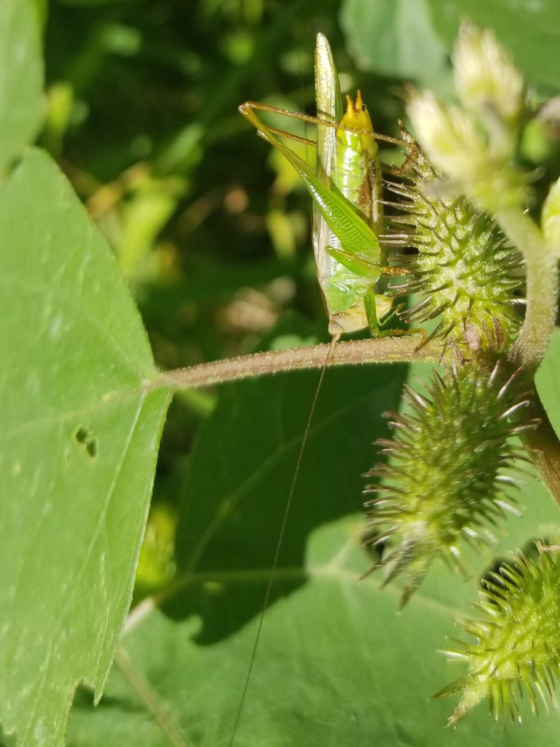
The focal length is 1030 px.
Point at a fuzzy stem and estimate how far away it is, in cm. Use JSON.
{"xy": [301, 362], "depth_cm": 9.6}
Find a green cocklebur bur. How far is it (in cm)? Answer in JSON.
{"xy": [446, 471], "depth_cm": 8.3}
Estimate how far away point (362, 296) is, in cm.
10.7
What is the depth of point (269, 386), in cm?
11.8
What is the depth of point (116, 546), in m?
0.10
